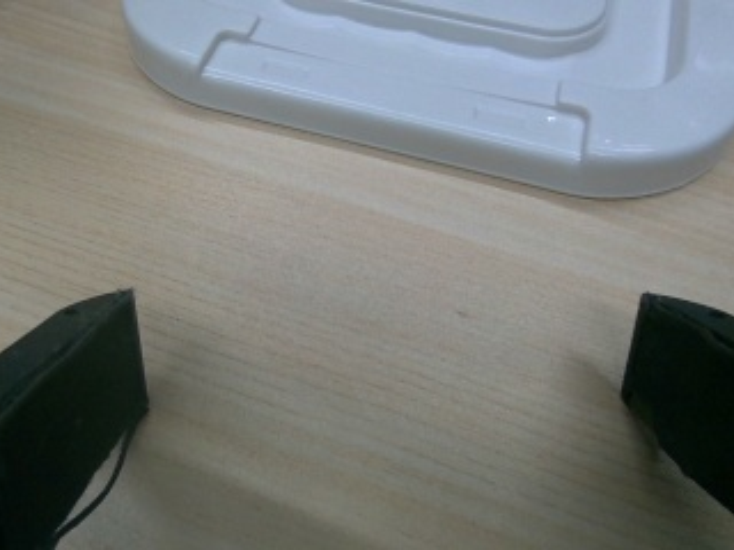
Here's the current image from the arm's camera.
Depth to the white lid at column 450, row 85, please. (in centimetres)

about 12.3 centimetres

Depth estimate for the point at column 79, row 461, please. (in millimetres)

about 64 millimetres

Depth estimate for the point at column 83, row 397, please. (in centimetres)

about 6.4 centimetres

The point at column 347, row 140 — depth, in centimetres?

about 12.5 centimetres

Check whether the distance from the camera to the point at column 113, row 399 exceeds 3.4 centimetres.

yes

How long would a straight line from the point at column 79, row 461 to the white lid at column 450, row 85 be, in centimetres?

about 10.9 centimetres

